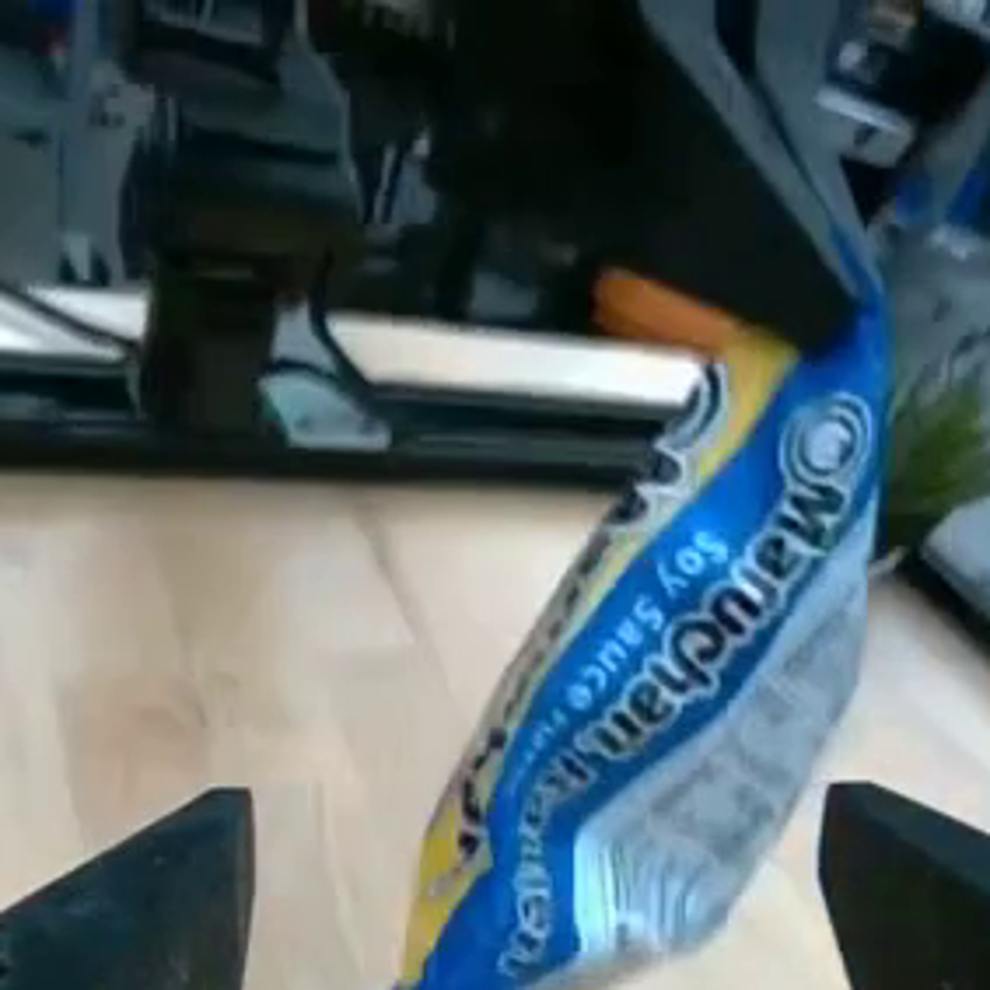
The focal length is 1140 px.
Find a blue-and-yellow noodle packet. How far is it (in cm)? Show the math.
Location: (680, 680)
Edges: (540, 627), (812, 763)
Apparent span = √((812 − 540)² + (763 − 627)²) = 304 px
True span ≈ 4.6 cm
Distance = focal length × true span / apparent span = 1140 × 4.6 / 304 = 17.2 cm
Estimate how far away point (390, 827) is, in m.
0.365
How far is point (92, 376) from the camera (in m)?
0.505
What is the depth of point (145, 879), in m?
0.082
